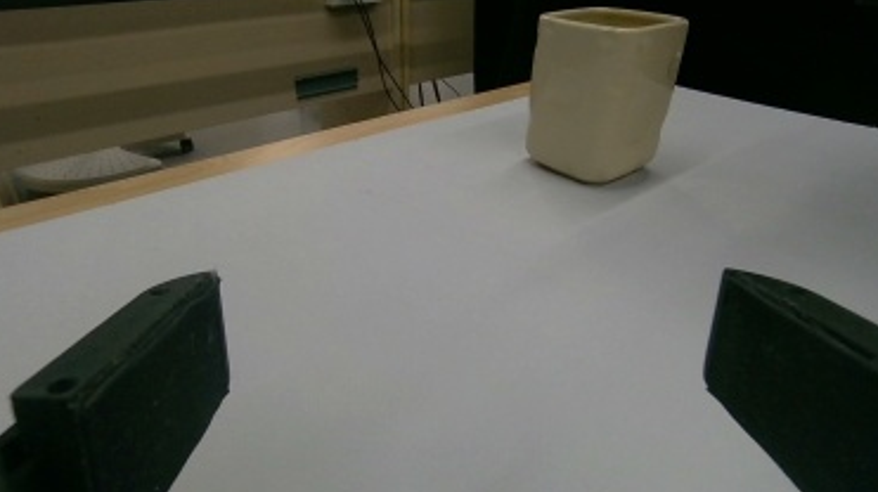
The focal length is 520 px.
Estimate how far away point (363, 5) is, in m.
1.458
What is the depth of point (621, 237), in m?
0.314
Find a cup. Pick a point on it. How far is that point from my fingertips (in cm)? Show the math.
Where the fingertips would meet: at (453, 294), depth ~ 11.4 cm
Cup: at (609, 50), depth ~ 32.1 cm
Ahead = object depth - fingertip depth = 32.1 - 11.4 = 20.7 cm
Right of the fingertips ~ 11.5 cm
Down from the fingertips ~ -13.9 cm
Straight-line distance = sqrt(ahead**2 + right**2 + down**2) = sqrt(20.7**2 + 11.5**2 + (-13.9)**2) = 27.5 cm
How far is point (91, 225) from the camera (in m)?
0.331
